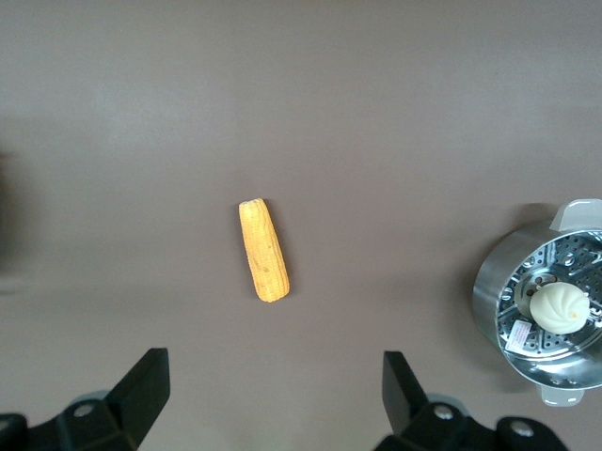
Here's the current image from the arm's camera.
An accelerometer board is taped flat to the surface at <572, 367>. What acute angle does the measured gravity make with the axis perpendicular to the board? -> 82°.
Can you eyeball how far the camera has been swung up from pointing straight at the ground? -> 11°.
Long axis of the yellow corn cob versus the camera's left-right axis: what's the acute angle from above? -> 76°.
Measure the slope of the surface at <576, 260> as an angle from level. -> 9°.
